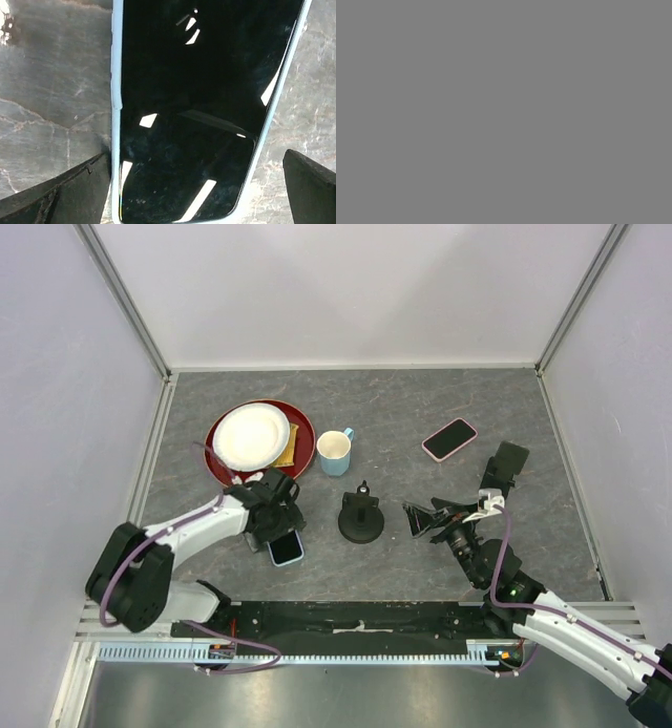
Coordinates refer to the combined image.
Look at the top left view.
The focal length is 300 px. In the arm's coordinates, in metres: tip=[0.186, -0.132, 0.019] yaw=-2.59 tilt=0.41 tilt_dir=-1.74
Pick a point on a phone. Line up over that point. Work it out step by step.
Phone: pixel (203, 75)
Spot straight below the gripper: (192, 149)
Error right in the image ≈ 0.005 m
Error up in the image ≈ 0.041 m
Image right, in the arm's axes = (cos(yaw), sin(yaw)) = (cos(-2.59), sin(-2.59)) = (-0.852, -0.524)
Image up, in the arm's axes = (-sin(yaw), cos(yaw)) = (0.524, -0.852)
Move = error right × image right + error up × image up = 0.005 × (-0.852, -0.524) + 0.041 × (0.524, -0.852) = (0.017, -0.038) m
New position = tip + move = (0.186, -0.132) + (0.017, -0.038) = (0.203, -0.170) m
Length of the move = √(0.017² + (-0.038)²) = 0.042 m
Lined up before the move (within 0.02 m)? 0.042 ≥ 0.02, so no
